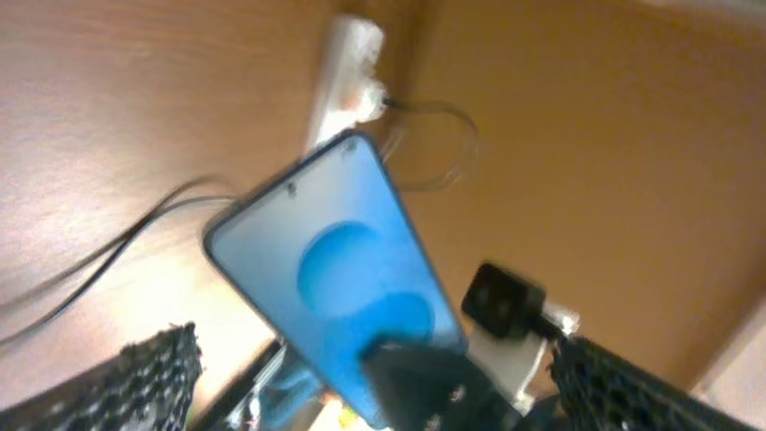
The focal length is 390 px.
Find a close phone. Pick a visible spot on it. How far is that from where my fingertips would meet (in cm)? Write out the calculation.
Where the fingertips would meet: at (380, 353), depth ≈ 9.5 cm
Close phone: at (312, 247), depth ≈ 15.7 cm
Ahead = object depth − fingertip depth = 15.7 − 9.5 = 6.2 cm
Right of the fingertips ≈ -2.8 cm
Down from the fingertips ≈ -2.1 cm
Straight-line distance = √(ahead² + right² + down²) = √(6.2² + (-2.8)² + (-2.1)²) = 7.1 cm
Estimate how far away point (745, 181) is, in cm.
68.7
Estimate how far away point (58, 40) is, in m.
0.181
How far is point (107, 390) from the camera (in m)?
0.067
